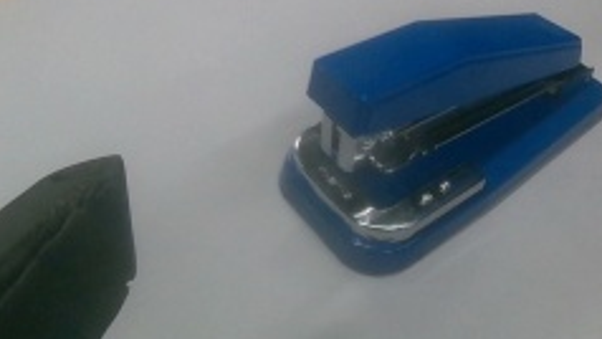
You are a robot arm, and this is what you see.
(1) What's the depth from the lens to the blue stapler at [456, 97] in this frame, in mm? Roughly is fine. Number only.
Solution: 166
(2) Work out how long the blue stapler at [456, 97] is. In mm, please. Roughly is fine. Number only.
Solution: 115
